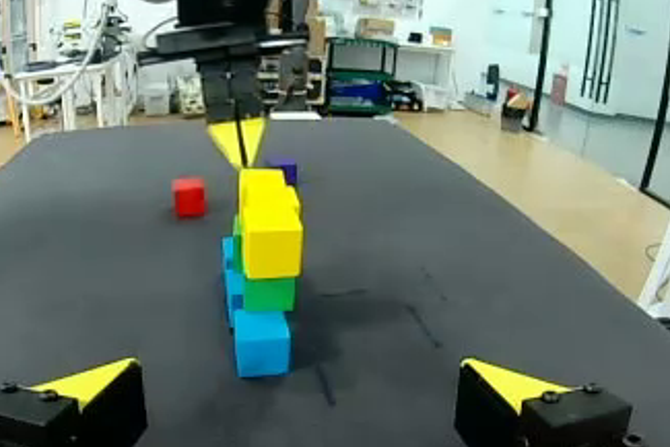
Pushing the yellow cube at (273, 229) to the small red cube at (190, 192) moves it, in depth from the camera, farther
Horizontal centring requires the small red cube at (190, 192) to move toward the right.
